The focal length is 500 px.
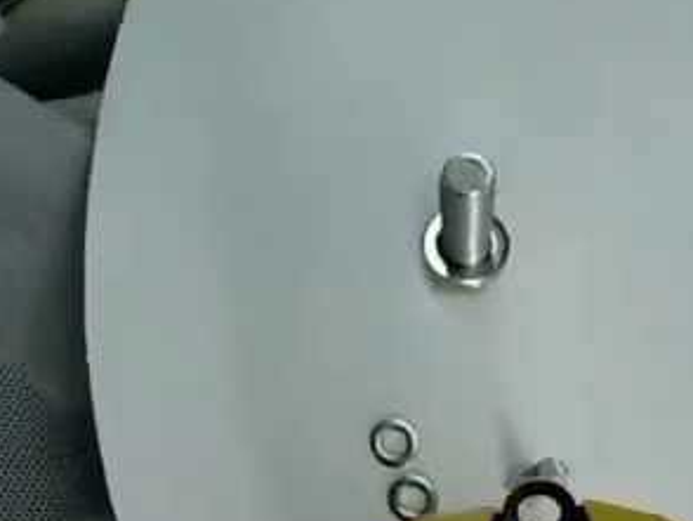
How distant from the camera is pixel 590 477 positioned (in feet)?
0.548

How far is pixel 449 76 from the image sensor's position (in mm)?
273

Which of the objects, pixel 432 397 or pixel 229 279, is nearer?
pixel 432 397

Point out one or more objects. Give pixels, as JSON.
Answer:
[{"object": "washer", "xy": [538, 515]}]

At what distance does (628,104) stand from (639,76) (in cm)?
3.0

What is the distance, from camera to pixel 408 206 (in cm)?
23.8

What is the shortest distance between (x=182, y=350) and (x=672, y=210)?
251 millimetres

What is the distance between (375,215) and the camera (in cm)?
23.9

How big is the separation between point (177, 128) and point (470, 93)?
0.181 m

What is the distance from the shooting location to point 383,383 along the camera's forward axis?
20.3cm

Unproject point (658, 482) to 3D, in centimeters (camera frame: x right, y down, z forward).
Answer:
(12.0, 9.2, 15.8)

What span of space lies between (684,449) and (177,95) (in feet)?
1.158

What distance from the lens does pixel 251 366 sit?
219mm

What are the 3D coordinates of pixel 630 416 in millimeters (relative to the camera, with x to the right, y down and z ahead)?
(113, 65, 173)

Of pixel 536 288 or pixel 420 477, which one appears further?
pixel 536 288

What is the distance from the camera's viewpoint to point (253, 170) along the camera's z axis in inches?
10.55

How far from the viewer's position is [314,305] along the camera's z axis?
226mm

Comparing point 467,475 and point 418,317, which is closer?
point 467,475
